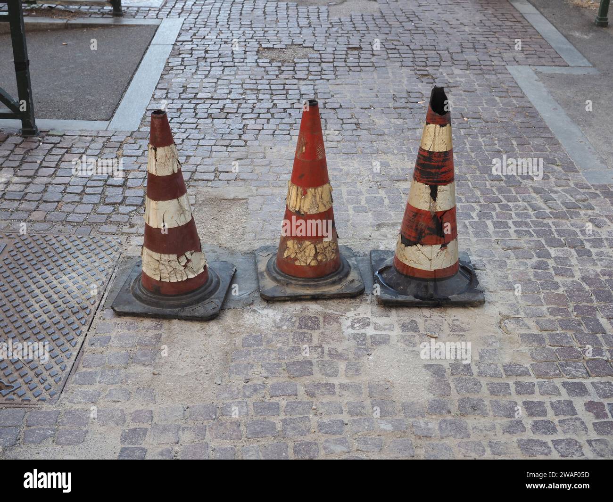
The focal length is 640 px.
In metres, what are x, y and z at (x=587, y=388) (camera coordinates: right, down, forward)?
(1.66, 0.81, 3.76)

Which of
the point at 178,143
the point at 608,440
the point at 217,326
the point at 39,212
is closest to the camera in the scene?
the point at 608,440

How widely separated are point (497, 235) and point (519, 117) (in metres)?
2.58

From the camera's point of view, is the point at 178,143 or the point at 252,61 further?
the point at 252,61

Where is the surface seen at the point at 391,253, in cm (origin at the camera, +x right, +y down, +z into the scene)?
(65, 2, 486)

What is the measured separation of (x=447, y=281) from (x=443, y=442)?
1335 millimetres

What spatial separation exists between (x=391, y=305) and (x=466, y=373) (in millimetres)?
733

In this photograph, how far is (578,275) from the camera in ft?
15.5

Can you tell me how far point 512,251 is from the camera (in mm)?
4973

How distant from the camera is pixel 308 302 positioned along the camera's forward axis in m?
4.40

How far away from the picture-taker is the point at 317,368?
12.7 ft

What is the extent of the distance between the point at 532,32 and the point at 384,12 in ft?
7.72

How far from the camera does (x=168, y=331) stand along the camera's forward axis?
4113 millimetres

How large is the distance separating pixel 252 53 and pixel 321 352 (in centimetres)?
584

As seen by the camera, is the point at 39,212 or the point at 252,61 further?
the point at 252,61

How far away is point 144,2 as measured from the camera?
1045 cm

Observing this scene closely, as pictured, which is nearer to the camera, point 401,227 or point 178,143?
point 401,227

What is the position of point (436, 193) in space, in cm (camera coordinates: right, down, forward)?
(87, -38, 423)

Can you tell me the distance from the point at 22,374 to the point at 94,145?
127 inches

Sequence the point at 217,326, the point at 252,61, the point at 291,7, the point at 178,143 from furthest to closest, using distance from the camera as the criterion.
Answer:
the point at 291,7
the point at 252,61
the point at 178,143
the point at 217,326

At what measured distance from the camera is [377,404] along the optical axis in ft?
11.9

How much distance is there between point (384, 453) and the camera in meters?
3.34

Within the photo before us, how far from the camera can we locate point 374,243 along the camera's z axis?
506cm
